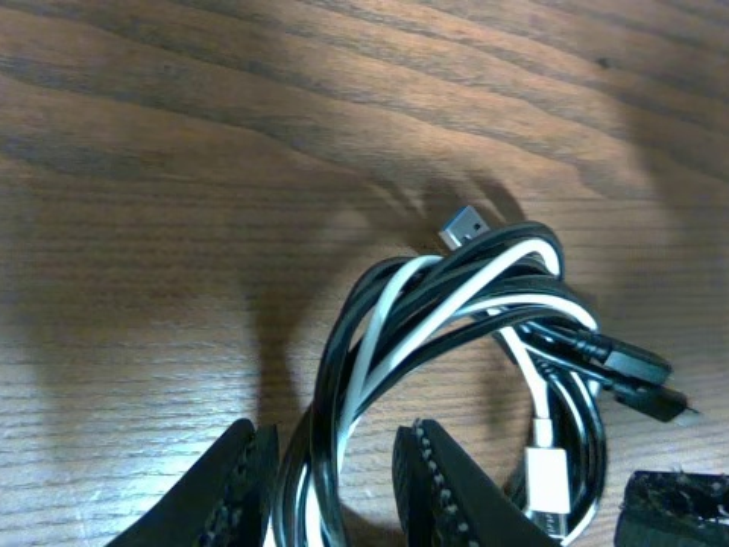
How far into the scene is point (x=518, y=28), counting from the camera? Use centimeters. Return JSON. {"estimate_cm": 16.5}
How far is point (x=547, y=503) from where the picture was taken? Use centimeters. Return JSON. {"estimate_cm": 15.4}
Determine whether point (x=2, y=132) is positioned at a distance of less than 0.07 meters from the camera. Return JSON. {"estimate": false}
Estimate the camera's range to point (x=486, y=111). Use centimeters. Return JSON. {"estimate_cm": 16.2}
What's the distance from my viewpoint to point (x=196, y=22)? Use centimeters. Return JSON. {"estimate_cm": 12.6}
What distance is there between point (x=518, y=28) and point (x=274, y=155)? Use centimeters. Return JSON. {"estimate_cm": 9.5}
